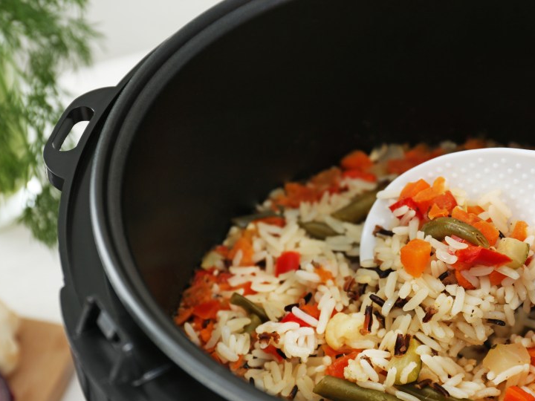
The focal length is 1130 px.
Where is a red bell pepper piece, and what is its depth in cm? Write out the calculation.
Position in the image: (480, 257)
Endpoints: (455, 255), (511, 259)
Size in the image = √((511 − 455)² + (259 − 255)²) = 56 px
Real size ≈ 2.1 cm
Depth = focal length × real size / size in the image = 1130 × 2.1 / 56 = 42.4 cm
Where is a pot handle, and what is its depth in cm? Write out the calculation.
Position in the image: (65, 126)
Endpoints: (49, 181), (102, 87)
Size in the image = √((102 − 49)² + (181 − 87)²) = 108 px
Real size ≈ 3.8 cm
Depth = focal length × real size / size in the image = 1130 × 3.8 / 108 = 39.8 cm
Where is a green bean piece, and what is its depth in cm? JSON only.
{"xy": [363, 398], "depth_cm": 40.7}
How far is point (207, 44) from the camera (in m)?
0.436
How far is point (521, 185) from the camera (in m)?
0.443
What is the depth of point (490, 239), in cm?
42.4
